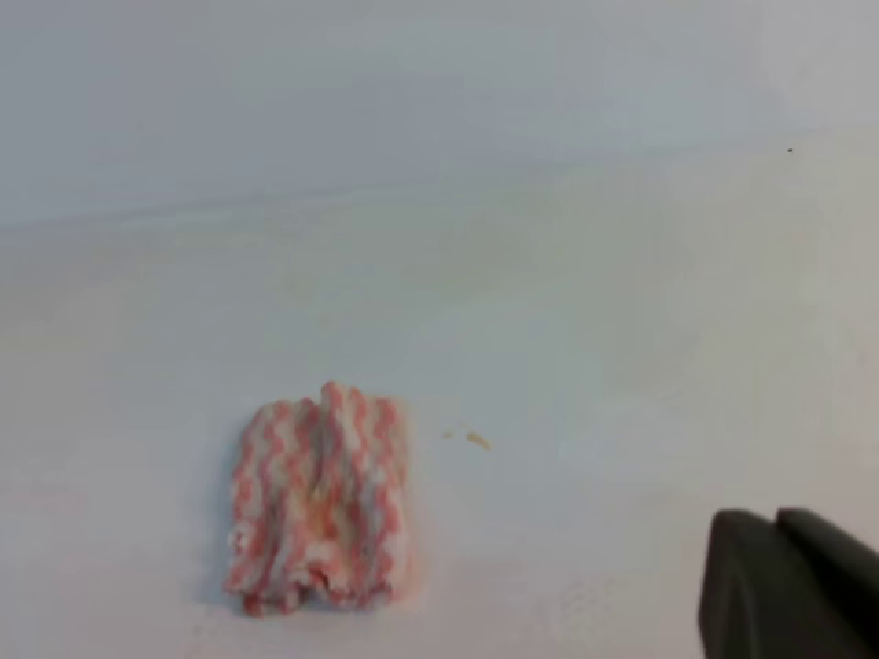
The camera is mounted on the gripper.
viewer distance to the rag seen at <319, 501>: 33.7 cm.
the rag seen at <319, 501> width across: 7.3 cm.
